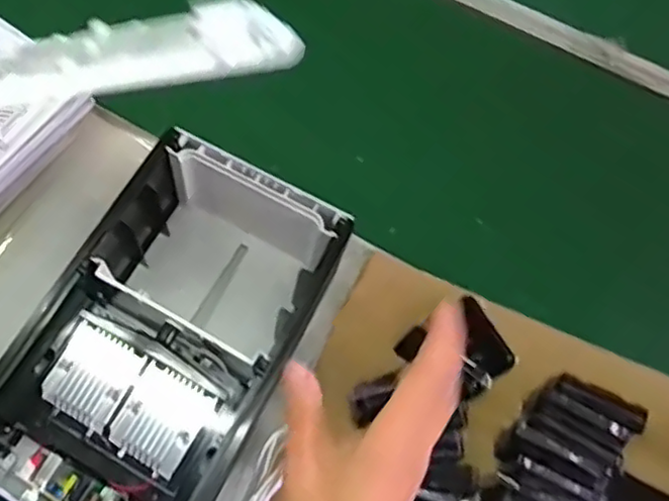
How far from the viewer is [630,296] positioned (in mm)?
893

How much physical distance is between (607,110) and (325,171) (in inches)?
16.68

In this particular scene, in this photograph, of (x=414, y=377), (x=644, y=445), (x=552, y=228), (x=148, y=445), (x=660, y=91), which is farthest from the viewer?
(x=552, y=228)

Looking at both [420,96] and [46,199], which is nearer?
[46,199]

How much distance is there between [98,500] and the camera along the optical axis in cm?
55.8

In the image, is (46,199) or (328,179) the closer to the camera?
(46,199)

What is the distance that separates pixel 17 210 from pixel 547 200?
0.725 metres

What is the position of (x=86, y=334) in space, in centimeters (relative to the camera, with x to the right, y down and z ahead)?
(-22.7, 7.5, 58.6)

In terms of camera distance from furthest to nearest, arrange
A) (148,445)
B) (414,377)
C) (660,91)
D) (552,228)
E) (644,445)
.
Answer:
(552,228), (660,91), (644,445), (148,445), (414,377)

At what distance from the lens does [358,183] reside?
3.494 ft

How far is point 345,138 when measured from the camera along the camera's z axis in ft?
3.504

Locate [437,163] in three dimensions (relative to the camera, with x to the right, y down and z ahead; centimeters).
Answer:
(16.0, -14.3, 105.8)

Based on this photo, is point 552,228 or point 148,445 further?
point 552,228

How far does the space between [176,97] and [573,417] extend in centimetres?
70.2

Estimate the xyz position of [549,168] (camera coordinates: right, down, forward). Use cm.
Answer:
(31.3, -12.6, 99.7)

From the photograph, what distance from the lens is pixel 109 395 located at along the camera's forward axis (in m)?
0.575

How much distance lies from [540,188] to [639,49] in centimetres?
23.9

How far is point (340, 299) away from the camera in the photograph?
0.728 meters

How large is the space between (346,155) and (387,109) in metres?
0.102

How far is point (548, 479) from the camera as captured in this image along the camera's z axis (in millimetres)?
642

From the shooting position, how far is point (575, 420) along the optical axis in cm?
64.9

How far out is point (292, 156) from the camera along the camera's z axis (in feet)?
3.467

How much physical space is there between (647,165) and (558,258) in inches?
6.80
